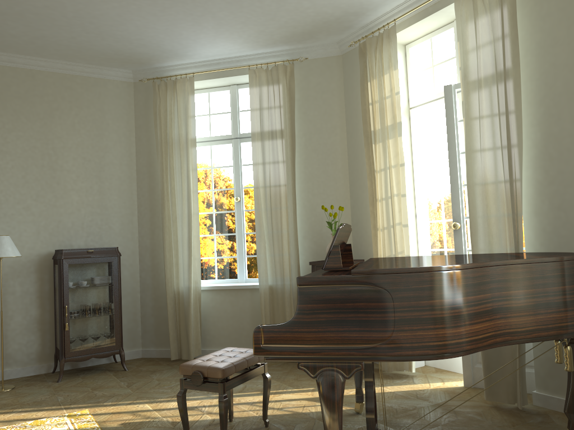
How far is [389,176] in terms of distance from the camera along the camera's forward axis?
4882 millimetres

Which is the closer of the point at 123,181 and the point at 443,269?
the point at 443,269

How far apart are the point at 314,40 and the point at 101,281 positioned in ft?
11.8

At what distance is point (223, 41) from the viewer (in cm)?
551

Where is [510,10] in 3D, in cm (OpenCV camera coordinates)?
(170, -155, 378)

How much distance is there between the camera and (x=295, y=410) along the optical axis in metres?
3.95

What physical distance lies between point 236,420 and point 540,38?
3709 mm

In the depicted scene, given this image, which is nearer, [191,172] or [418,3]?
[418,3]

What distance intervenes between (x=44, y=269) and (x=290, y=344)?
4.21 meters

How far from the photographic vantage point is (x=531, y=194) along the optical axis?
3.84 metres

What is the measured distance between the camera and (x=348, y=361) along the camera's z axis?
97.6 inches

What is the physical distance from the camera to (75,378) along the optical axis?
208 inches

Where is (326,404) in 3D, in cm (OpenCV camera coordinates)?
(20, 94, 247)

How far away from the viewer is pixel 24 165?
5659 mm

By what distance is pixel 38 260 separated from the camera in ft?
18.6

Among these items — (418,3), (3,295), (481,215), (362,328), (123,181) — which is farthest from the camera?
(123,181)

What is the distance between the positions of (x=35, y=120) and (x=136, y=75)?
133 centimetres

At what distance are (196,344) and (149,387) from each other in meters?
1.04

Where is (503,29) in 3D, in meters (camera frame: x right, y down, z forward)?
(1.65, -1.42, 3.79)

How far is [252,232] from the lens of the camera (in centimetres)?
626

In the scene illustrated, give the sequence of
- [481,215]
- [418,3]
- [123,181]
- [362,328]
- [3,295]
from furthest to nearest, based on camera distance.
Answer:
[123,181] > [3,295] > [418,3] > [481,215] > [362,328]

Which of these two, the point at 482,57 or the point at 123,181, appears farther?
the point at 123,181

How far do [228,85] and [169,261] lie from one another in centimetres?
237
